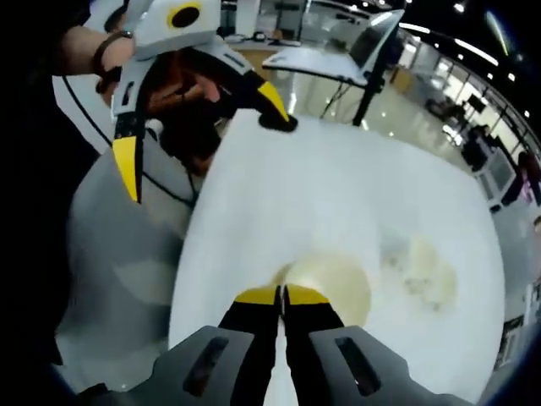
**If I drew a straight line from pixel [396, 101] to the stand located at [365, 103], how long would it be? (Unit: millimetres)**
They're about 4093 millimetres apart.

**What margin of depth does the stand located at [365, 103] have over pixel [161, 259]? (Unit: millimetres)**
297 millimetres farther.

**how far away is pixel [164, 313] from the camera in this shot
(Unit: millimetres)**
Pixel [164, 313] sits about 197 millimetres away.

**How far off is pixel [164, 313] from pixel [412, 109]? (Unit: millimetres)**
Approximately 5091 millimetres.

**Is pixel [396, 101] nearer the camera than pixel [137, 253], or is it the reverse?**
Pixel [137, 253] is closer to the camera.

